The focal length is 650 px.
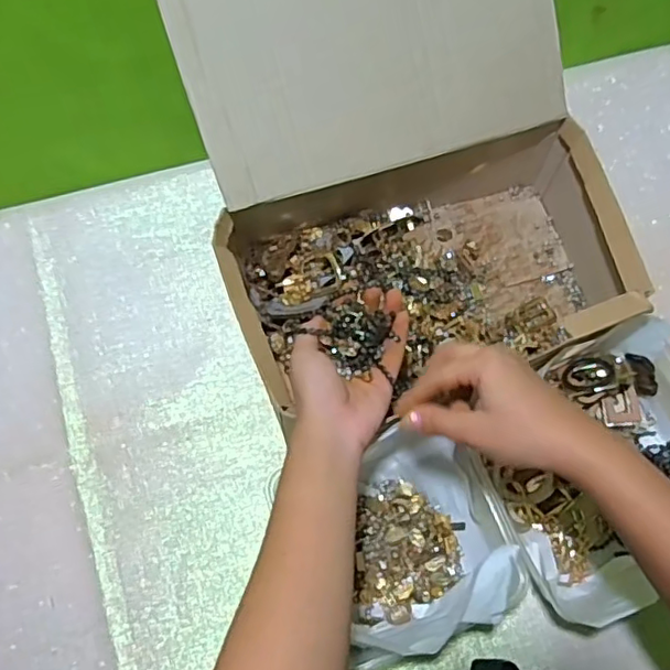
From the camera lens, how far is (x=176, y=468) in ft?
1.879

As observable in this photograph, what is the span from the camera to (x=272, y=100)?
54.5 cm

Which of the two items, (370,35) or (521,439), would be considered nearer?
(521,439)

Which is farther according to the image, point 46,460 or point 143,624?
point 46,460

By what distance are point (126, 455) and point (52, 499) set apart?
0.069 m

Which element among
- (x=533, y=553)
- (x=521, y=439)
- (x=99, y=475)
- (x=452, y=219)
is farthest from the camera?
(x=452, y=219)

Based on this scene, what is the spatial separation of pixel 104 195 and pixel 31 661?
446mm

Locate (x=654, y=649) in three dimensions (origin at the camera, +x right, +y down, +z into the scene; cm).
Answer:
(26.0, 25.7, 49.3)

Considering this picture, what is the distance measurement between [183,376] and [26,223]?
9.46 inches

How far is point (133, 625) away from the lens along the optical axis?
0.522m

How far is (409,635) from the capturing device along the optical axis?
0.450m

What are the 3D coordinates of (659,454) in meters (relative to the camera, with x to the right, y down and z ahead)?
(0.287, 0.106, 0.544)

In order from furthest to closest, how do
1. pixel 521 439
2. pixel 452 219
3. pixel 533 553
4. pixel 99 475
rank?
pixel 452 219, pixel 99 475, pixel 533 553, pixel 521 439

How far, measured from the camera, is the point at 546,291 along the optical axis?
24.88 inches

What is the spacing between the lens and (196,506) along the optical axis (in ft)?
1.834

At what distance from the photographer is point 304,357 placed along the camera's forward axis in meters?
0.454

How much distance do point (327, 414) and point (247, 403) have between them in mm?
183

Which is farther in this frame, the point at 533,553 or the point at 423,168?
the point at 423,168

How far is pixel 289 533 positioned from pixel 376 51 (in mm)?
394

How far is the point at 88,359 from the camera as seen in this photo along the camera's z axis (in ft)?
2.043

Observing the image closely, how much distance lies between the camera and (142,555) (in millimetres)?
544

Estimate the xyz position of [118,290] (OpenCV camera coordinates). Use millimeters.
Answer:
(-208, -42, 653)

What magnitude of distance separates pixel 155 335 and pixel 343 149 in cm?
24.8
